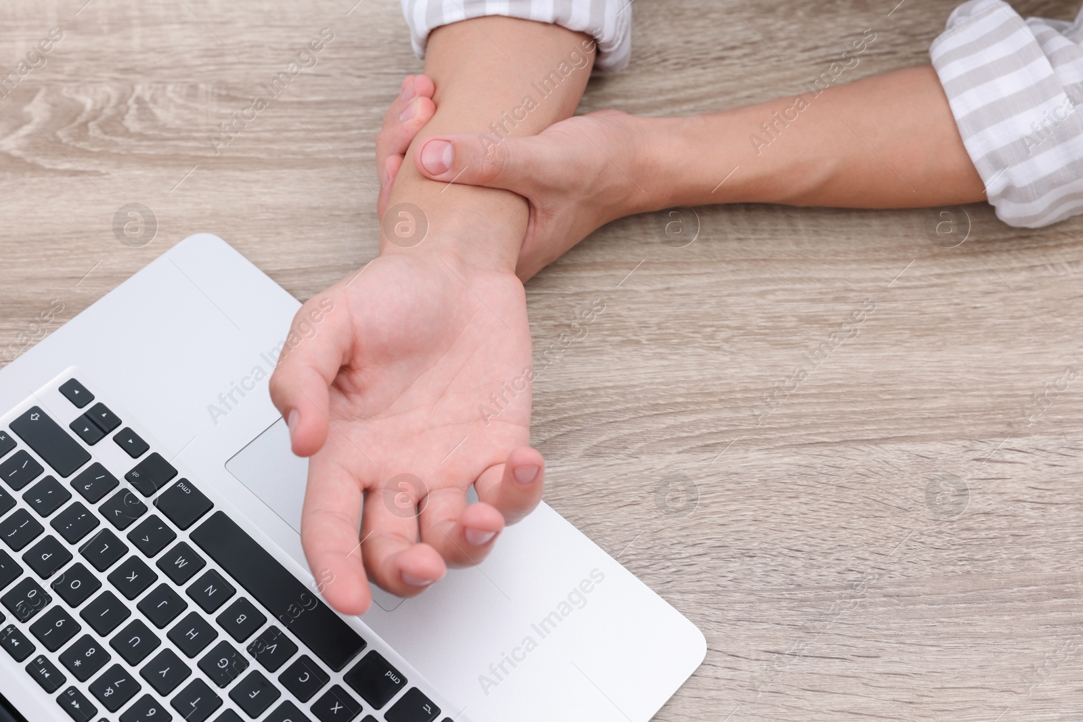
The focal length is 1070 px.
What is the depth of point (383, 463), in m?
0.453
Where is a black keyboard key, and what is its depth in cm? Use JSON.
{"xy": [277, 591], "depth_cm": 44.1}
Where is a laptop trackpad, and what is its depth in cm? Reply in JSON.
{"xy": [284, 484], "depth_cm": 47.6}
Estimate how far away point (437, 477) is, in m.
0.457
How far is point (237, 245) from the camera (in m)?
0.543
